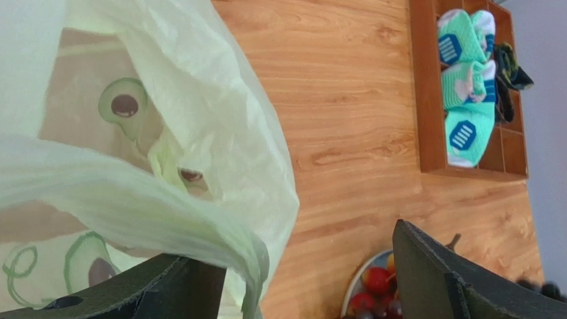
Looking at this photo, is the spot at x=521, y=298 or the spot at x=524, y=223 farther from where the picture was taken?
[A] the spot at x=524, y=223 [B] the spot at x=521, y=298
[A] the spot at x=524, y=223
Which has the larger distance to the camera, the spot at x=44, y=284 or the spot at x=550, y=123?
[A] the spot at x=550, y=123 [B] the spot at x=44, y=284
[A] the spot at x=550, y=123
How far off is the spot at x=323, y=14 from whoever took this picture?
[A] 102.6 cm [B] 57.3 cm
[B] 57.3 cm
